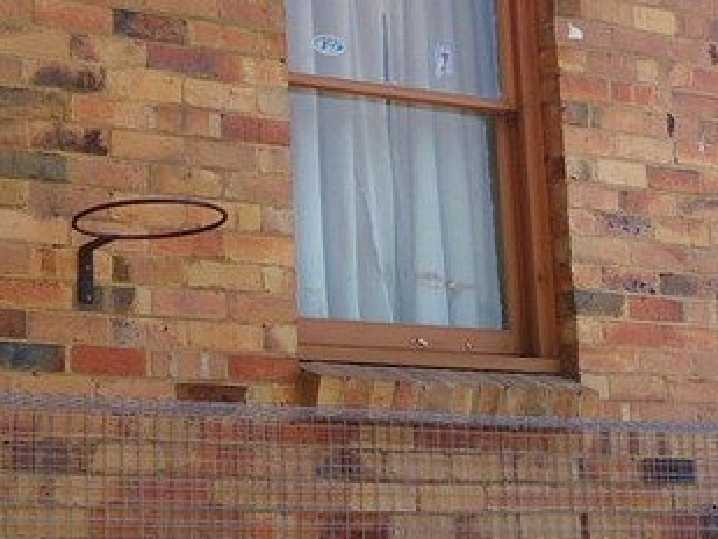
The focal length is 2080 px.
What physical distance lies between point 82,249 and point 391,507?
1177 mm

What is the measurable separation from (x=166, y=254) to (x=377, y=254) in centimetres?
93

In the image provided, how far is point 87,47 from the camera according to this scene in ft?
18.7

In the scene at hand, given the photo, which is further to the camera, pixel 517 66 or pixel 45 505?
pixel 517 66

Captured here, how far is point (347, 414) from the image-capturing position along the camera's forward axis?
226 inches

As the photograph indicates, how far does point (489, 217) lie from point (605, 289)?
0.44m

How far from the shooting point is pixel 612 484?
637cm

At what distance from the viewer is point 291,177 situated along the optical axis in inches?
240

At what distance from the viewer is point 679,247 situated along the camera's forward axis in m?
6.80

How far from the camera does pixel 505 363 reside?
6.48 metres

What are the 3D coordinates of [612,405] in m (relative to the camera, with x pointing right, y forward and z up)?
(0.78, 6.49, -0.42)

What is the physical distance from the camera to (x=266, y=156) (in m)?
6.02

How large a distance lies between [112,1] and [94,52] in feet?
0.56

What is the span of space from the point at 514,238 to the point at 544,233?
99mm

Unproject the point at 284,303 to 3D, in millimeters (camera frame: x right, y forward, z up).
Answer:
(-213, 5944, -96)

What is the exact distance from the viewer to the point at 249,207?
594 centimetres

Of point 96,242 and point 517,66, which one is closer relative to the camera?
point 96,242

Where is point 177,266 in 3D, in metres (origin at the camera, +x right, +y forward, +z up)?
(-0.50, 5.74, 0.01)

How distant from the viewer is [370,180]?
649 cm

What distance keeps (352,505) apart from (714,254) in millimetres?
1699

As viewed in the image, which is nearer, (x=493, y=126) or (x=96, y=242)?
(x=96, y=242)
